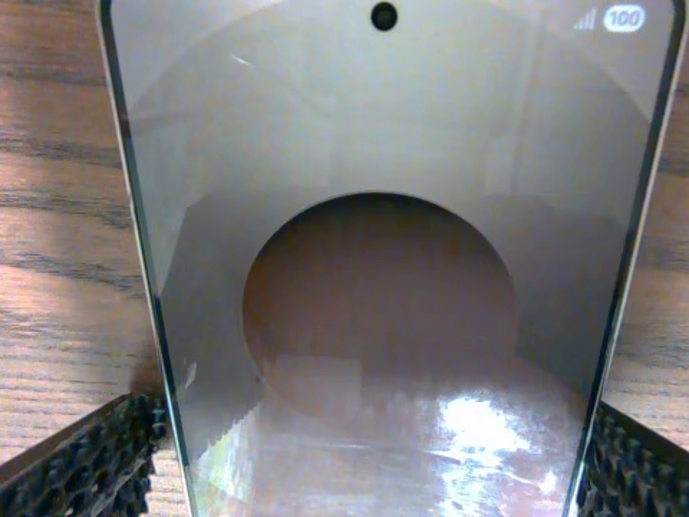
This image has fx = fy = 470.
Q1. how far the phone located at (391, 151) from gripper fingers
(in mm) No need to be exact. Answer in JSON.
A1. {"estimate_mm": 57}

